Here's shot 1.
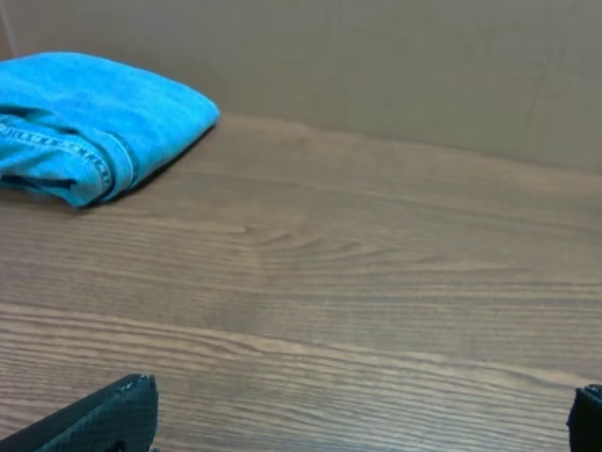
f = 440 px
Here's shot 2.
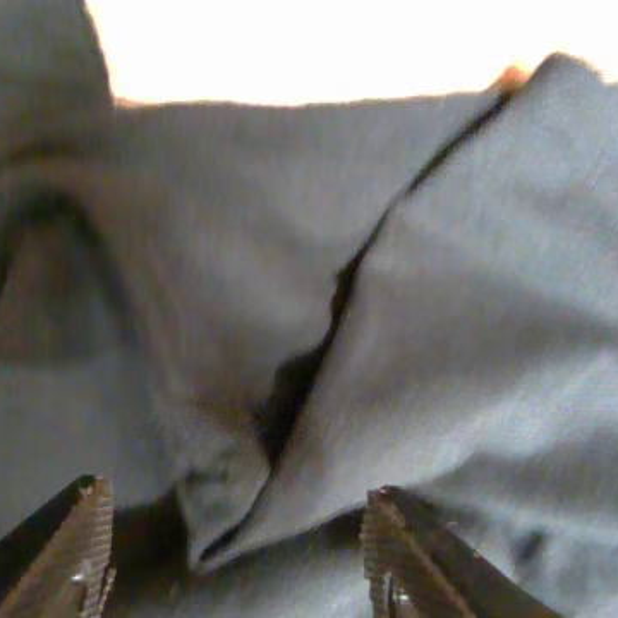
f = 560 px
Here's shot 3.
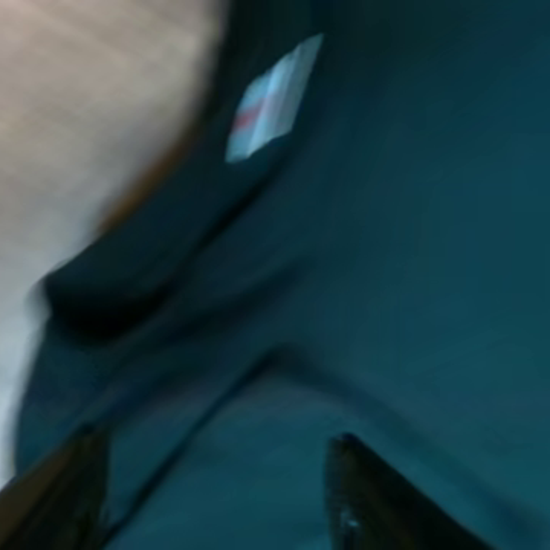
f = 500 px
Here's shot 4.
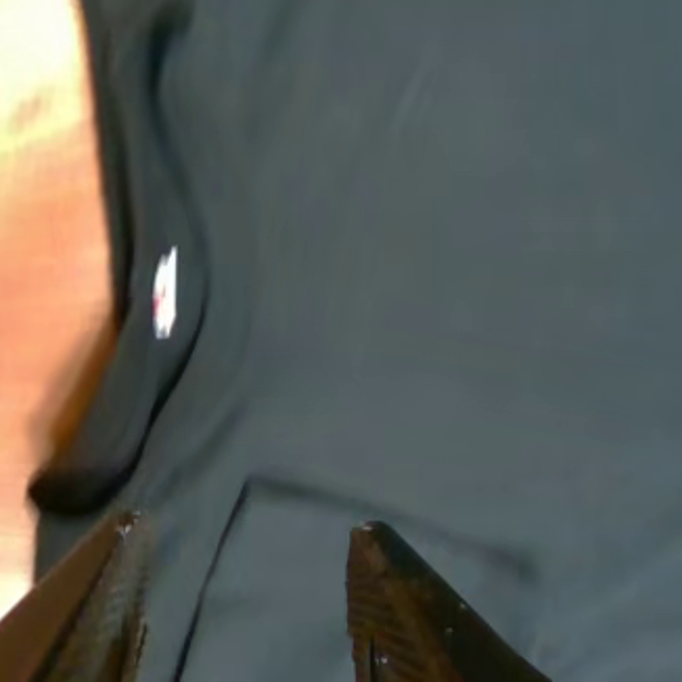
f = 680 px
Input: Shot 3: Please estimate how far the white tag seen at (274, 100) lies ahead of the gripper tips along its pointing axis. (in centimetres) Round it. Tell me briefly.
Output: 10 cm from the fingertips.
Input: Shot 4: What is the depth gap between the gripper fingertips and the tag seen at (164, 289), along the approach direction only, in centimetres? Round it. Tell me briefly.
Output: Close to 18 cm.
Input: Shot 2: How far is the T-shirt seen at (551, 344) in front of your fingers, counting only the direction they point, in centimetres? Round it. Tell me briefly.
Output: 8 cm or so.
